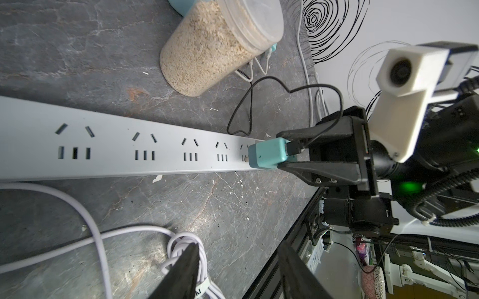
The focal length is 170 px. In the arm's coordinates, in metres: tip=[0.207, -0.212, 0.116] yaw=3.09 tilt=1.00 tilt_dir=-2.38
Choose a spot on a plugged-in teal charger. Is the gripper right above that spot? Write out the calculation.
Plugged-in teal charger: at (268, 154)
Going straight down, the gripper lands at: (158, 219)
Gap right in the image ~ 0.093 m
Gap up in the image ~ 0.066 m
Image right, in the arm's axes = (cos(yaw), sin(yaw)) = (cos(3.09), sin(3.09)) = (-0.999, 0.052)
Image up, in the arm's axes = (-sin(yaw), cos(yaw)) = (-0.052, -0.999)
Move = gap right * image right + gap up * image up = 0.093 * (-0.999, 0.052) + 0.066 * (-0.052, -0.999) = (-0.096, -0.061) m
New position = tip + move = (0.207, -0.212) + (-0.096, -0.061) = (0.111, -0.273) m
Length of the move = sqrt((-0.096)**2 + (-0.061)**2) = 0.114 m
Lined up (within 0.02 m)? 0.114 >= 0.02, so no
